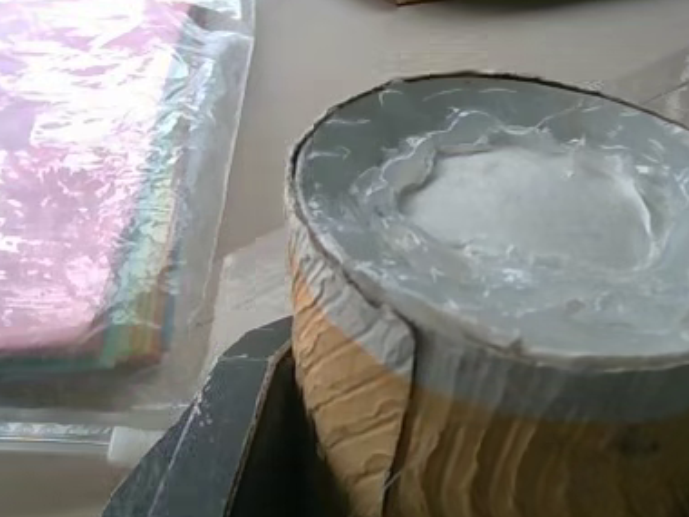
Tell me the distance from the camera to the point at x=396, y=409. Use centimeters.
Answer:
6
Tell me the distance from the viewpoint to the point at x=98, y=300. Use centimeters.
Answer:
15
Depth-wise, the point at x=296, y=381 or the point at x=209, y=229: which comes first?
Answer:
point at x=296, y=381
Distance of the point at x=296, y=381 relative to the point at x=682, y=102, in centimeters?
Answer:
29
